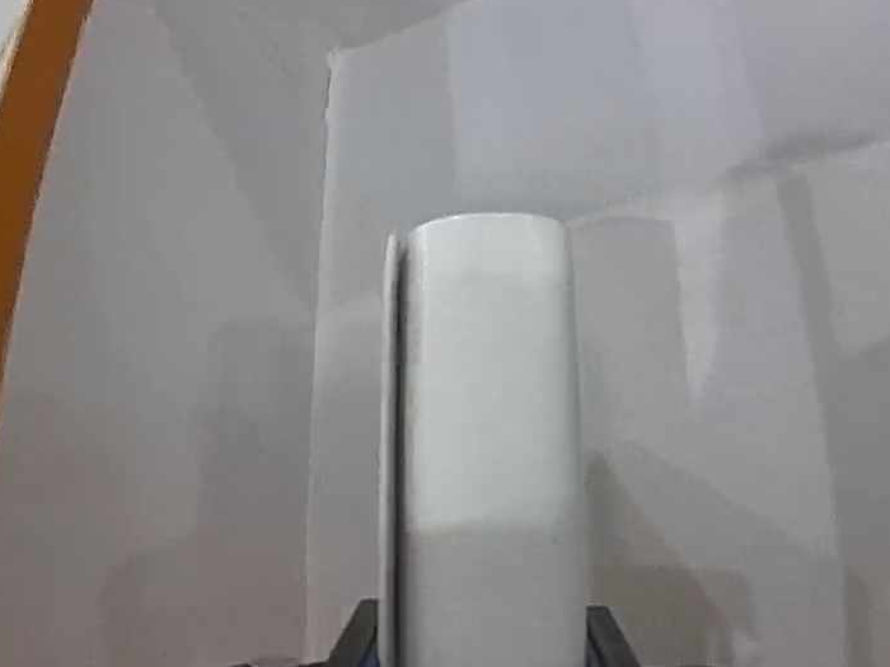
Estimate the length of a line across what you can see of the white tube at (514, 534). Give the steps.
Physical size ~ 2.6 cm
Edge pixels: (385, 534), (584, 535)
Apparent size = sqrt((584 - 385)**2 + (535 - 534)**2) = 199 px
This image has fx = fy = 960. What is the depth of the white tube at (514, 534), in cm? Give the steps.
Depth = focal length * physical size / apparent size = 960 * 2.6 / 199 = 12.5 cm
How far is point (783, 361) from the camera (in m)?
0.19
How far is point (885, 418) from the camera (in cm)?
17.8
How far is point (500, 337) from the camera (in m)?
0.13
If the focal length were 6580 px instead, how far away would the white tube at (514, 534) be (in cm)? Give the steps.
Depth = focal length * physical size / apparent size = 6580 * 2.6 / 199 = 86.0 cm
